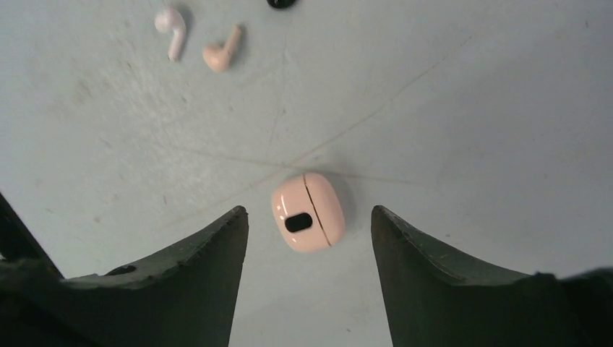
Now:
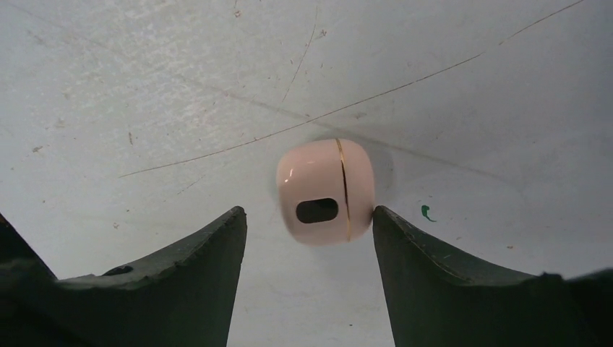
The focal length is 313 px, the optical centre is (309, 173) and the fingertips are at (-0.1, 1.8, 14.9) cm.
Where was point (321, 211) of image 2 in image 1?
[302, 222]
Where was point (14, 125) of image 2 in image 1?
[85, 204]
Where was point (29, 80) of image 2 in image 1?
[98, 171]
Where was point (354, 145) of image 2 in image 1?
[316, 176]
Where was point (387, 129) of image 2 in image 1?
[337, 164]
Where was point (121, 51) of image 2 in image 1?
[158, 142]
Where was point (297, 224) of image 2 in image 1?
[287, 235]
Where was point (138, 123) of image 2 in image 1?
[170, 188]
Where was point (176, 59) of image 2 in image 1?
[194, 141]
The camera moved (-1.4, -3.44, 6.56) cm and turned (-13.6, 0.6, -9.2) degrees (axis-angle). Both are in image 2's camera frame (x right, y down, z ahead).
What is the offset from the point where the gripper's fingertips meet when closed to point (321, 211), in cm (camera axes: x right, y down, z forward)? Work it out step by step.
In image 1: (302, 222)
Lens distortion: small
With the camera's turn undone = (302, 222) rotated by (13.6, -0.6, 9.2) degrees = (297, 146)
Parallax in y = 146 - 211 = -65 px
Pixels from centre = 146 - 173 = -27 px
Depth = (focal length * move down - pixels from centre * move ahead) / parallax = (313 * (-3.44) - (-27) * 6.56) / (-65) = (-1076.72 - (-177.12)) / (-65) = -899.6 / (-65) = 13.8 cm
Right of the camera = (x - centre x) * depth / focal length = (321 - 309) * 13.8 / 313 = 0.5 cm
Down from the camera = (y - centre y) * depth / focal length = (211 - 173) * 13.8 / 313 = 1.7 cm
Offset = (right, down, depth) - fingertips = (0.5, 1.7, 13.8) - (-0.1, 1.8, 14.9) = (0.6, -0.1, -1.1) cm
Is that point where the fingertips would close? yes
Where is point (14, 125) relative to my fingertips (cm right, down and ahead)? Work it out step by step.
In image 1: (85, 204)
Lens distortion: small
With the camera's turn undone = (85, 204) rotated by (13.6, -0.6, 9.2) degrees = (80, 92)
Parallax in x = 80 - 14 = 66 px
Pixels from centre = 80 - 309 = -229 px
Depth = (focal length * move right - pixels from centre * move ahead) / parallax = (313 * (-1.4) - (-229) * 6.56) / 66 = (-438.2 - (-1502.24)) / 66 = 1064.04 / 66 = 16.1 cm
Right of the camera: about -15.4 cm
Down from the camera: about -2.5 cm
Offset = (right, down, depth) - fingertips = (-15.4, -2.5, 16.1) - (-0.1, 1.8, 14.9) = (-15.3, -4.3, 1.2) cm
Is that point where the fingertips would close? no
